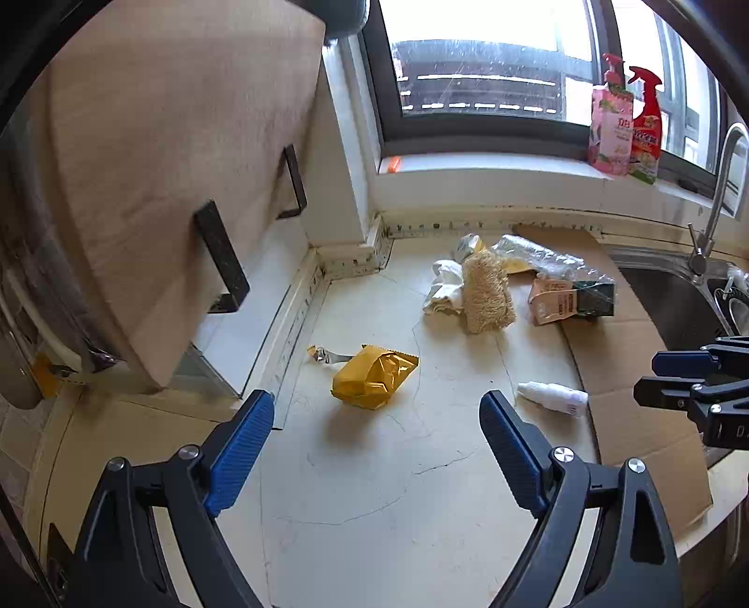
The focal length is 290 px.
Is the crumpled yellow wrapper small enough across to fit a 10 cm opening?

yes

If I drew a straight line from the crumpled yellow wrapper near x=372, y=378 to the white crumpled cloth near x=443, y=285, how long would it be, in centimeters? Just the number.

14.5

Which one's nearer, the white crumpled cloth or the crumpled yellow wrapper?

crumpled yellow wrapper

